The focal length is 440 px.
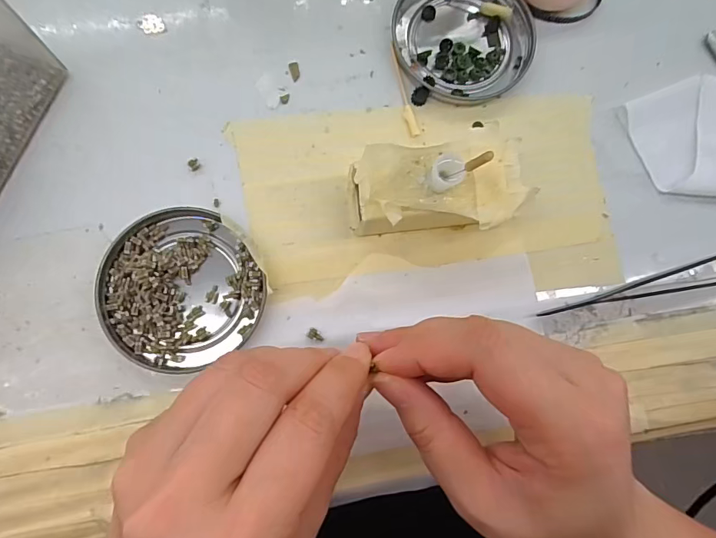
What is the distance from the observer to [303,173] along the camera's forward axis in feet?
0.785

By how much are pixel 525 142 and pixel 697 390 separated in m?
0.160

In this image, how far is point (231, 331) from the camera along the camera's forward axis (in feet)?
0.732

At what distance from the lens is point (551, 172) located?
25.0 cm

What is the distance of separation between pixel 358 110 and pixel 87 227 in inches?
6.12

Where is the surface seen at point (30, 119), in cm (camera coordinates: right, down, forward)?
(-16.7, -7.6, 22.6)

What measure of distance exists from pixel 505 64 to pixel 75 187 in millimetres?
244

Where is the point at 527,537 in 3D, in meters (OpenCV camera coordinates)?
(0.057, 0.091, 0.150)

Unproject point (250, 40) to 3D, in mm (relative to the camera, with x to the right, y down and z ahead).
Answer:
(-60, -128, 249)

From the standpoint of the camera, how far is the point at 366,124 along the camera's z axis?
0.245 metres

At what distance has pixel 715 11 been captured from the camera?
27.0cm

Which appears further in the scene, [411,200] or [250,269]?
[250,269]

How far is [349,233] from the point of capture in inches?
9.30

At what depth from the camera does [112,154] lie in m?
0.235

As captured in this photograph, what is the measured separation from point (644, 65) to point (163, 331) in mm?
307

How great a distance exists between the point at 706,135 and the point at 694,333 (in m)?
0.113

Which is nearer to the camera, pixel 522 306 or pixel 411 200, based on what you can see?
pixel 411 200

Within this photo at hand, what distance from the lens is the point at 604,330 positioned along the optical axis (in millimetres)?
237

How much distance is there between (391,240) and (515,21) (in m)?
0.148

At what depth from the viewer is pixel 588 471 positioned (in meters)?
0.135
